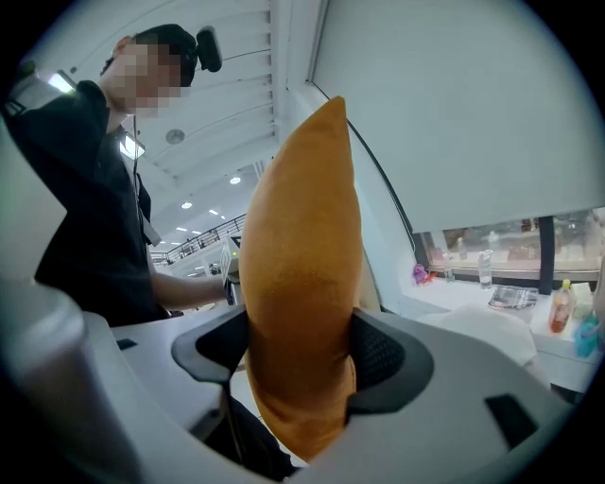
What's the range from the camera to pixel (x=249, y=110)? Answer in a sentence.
From the lens, pixel (x=249, y=110) is about 143.5 cm away.

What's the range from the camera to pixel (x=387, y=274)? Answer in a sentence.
From the lens, pixel (x=387, y=274) is about 111.1 cm away.

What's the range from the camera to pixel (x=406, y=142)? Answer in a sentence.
From the lens, pixel (x=406, y=142) is about 68.5 cm away.

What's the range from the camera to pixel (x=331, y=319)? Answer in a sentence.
From the lens, pixel (x=331, y=319) is about 8.1 cm away.

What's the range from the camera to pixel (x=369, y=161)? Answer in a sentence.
From the lens, pixel (x=369, y=161) is about 103.6 cm away.

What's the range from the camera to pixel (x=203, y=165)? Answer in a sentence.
From the lens, pixel (x=203, y=165) is about 197.3 cm away.

